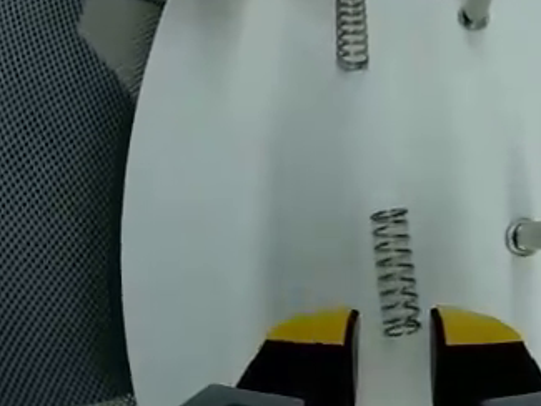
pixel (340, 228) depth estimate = 0.148 m.
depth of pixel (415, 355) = 0.130 m.
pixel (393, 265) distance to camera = 0.137 m.
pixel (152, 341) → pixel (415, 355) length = 0.131 m.
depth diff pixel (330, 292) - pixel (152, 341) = -0.028 m.
